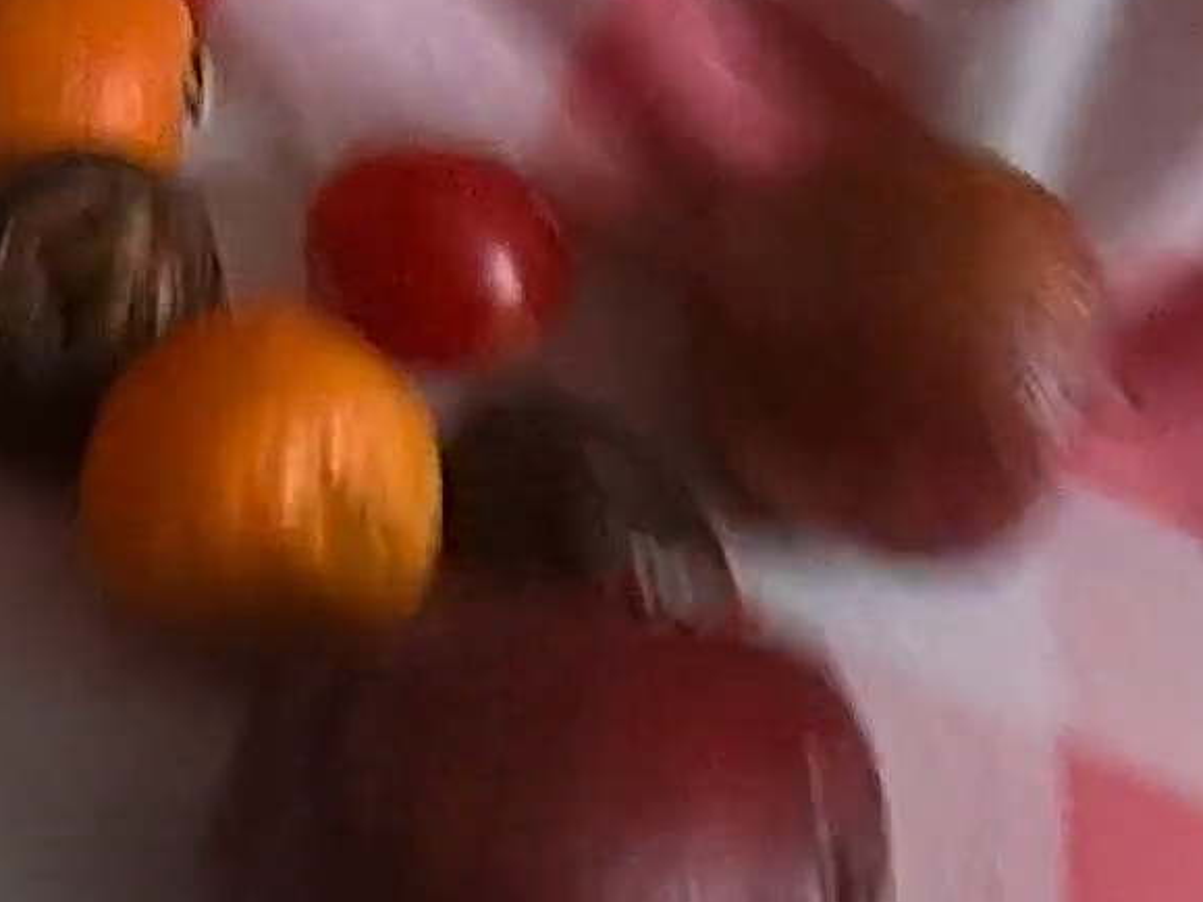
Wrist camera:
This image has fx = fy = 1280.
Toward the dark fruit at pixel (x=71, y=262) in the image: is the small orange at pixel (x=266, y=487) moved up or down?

up

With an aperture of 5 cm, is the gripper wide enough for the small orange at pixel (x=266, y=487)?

yes

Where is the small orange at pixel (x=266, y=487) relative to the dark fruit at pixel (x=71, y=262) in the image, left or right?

right

